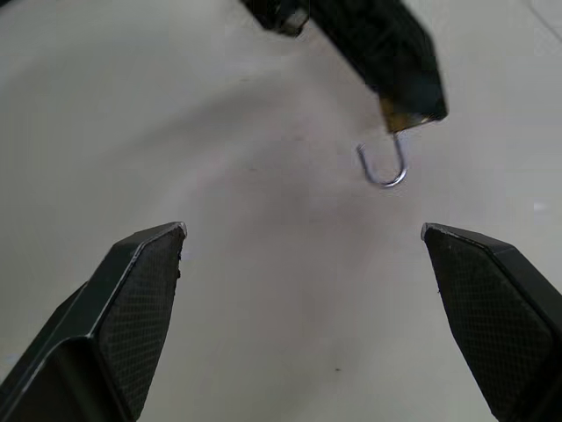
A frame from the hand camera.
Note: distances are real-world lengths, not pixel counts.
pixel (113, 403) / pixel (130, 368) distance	0.6 centimeters
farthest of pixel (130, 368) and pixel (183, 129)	pixel (183, 129)
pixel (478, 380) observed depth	7.4 centimeters
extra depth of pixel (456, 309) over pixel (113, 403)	2.2 centimeters
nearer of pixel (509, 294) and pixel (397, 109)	pixel (509, 294)
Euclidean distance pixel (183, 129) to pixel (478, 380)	18.2 centimeters
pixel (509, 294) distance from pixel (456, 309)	2.0 centimeters
